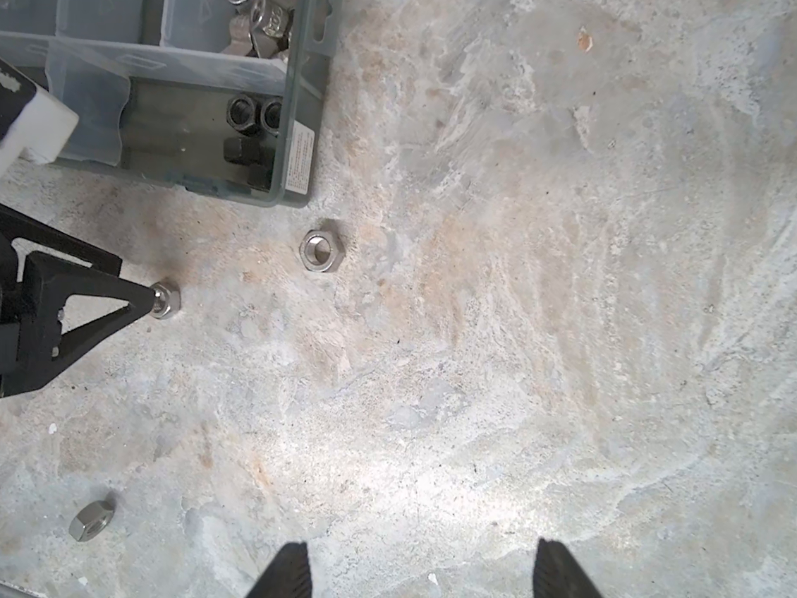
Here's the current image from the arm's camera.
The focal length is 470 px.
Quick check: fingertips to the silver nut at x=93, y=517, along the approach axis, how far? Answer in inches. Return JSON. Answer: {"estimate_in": 6.9}
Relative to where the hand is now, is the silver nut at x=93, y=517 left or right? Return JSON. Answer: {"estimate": "left"}
